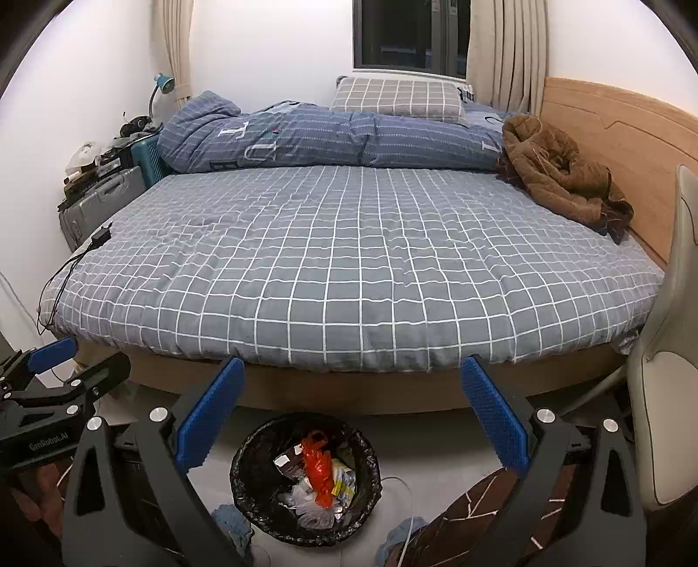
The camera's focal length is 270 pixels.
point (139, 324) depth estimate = 0.356 m
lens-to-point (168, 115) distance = 1.032 m
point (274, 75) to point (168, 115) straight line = 0.659 m
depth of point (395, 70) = 1.114 m
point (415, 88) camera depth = 1.011 m
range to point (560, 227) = 0.585 m
